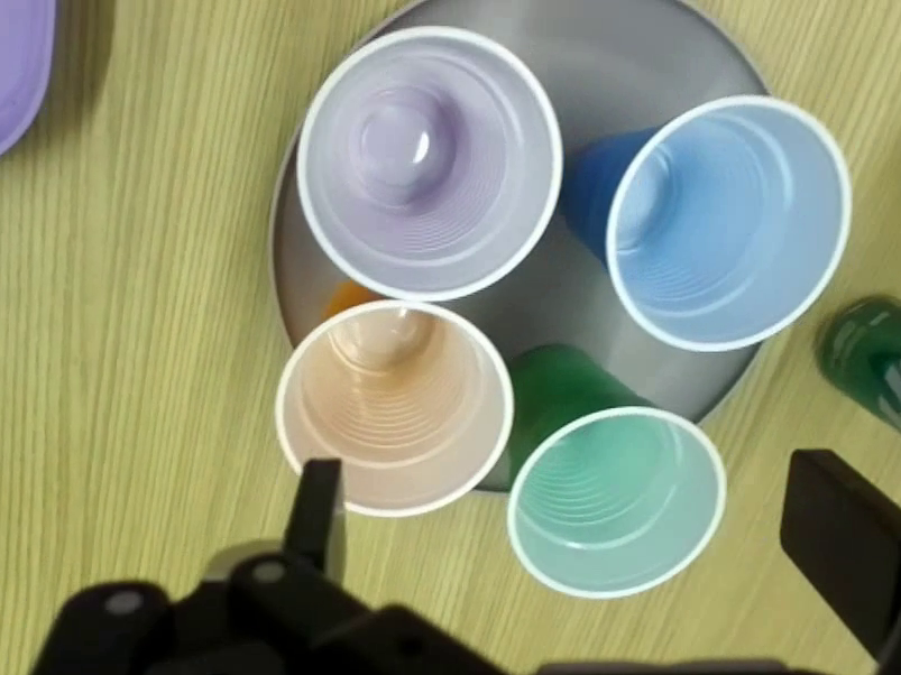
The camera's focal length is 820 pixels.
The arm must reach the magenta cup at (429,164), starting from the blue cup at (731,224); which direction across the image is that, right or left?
Left
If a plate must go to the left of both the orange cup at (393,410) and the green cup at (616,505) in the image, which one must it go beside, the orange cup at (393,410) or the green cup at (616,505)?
The orange cup
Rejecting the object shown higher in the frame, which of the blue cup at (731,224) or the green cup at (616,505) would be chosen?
The green cup
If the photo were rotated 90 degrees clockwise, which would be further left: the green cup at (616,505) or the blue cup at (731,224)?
The green cup
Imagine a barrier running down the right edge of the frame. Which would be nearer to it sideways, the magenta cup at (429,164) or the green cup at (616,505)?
The green cup
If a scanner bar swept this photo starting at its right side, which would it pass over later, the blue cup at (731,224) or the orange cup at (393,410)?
The orange cup
